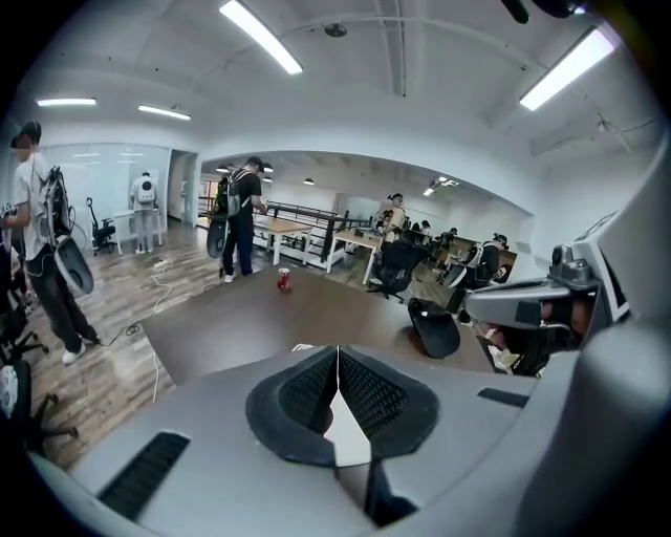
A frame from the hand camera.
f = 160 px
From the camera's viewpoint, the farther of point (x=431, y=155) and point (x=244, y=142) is point (x=244, y=142).
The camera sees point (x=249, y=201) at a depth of 1.54 m.
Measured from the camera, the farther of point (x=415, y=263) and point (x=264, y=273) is point (x=415, y=263).
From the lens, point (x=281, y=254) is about 3.21 m away.
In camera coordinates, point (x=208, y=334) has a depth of 0.37 m.
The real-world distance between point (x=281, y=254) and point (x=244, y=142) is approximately 2.87 m.
